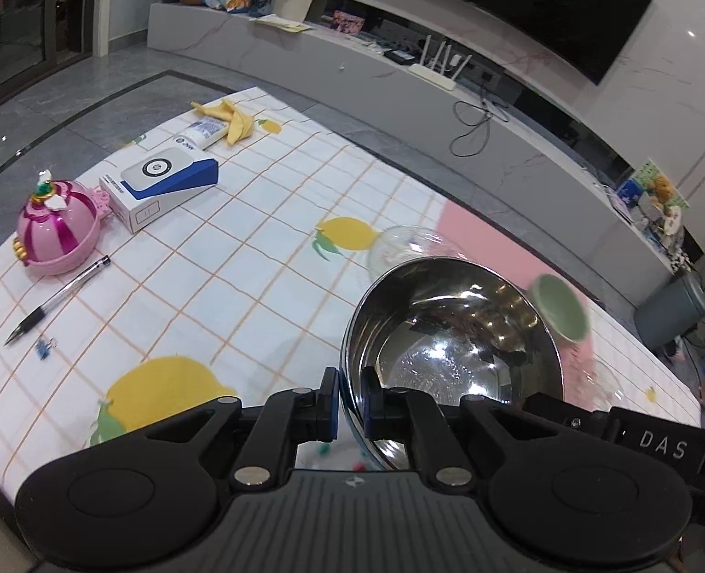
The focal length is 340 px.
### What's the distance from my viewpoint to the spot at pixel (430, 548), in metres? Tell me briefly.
Around 0.04 metres.

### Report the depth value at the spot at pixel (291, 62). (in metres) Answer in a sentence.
That's 1.31 metres.

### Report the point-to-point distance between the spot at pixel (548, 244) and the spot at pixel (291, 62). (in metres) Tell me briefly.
approx 1.42 metres

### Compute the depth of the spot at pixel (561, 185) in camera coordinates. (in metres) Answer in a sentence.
It's about 1.22 metres away.

